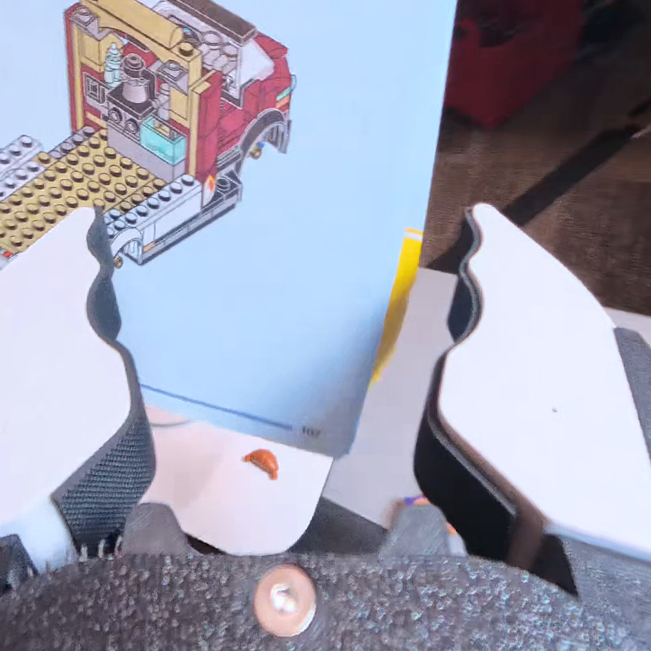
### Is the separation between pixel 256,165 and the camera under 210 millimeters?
Yes

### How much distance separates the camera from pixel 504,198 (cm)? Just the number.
134.0

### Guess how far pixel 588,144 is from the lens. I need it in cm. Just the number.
137.0

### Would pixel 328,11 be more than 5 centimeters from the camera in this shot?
Yes

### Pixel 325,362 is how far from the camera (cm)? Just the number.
14.9

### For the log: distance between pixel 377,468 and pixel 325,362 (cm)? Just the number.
14.1

